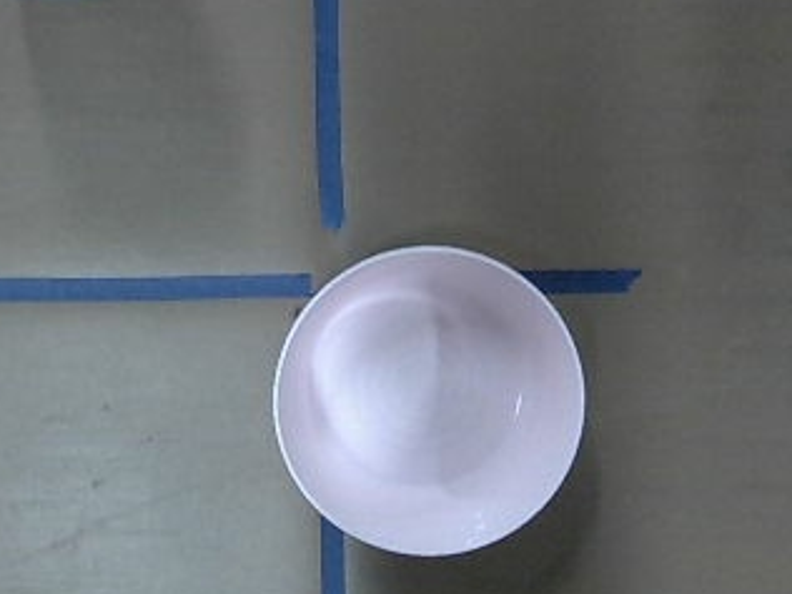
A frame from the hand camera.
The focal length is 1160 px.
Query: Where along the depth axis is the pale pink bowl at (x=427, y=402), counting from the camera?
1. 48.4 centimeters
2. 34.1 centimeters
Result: 1
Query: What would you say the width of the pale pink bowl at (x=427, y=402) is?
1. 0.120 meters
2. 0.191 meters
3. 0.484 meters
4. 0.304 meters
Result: 1
